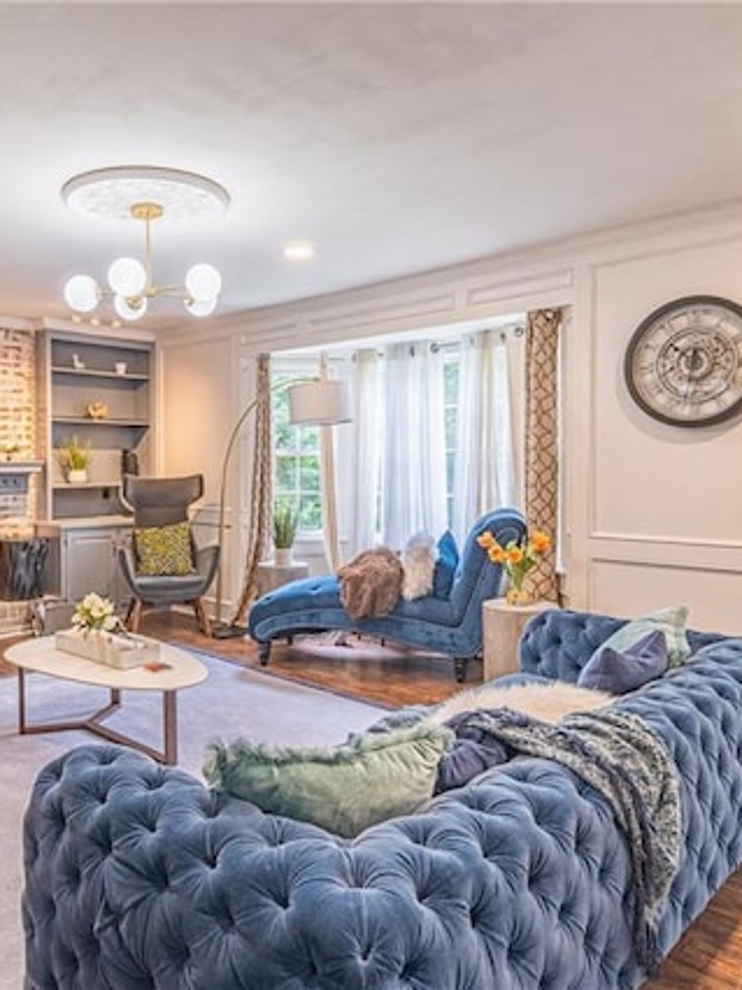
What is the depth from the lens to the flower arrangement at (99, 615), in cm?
357.6
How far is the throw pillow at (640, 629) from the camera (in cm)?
264.2
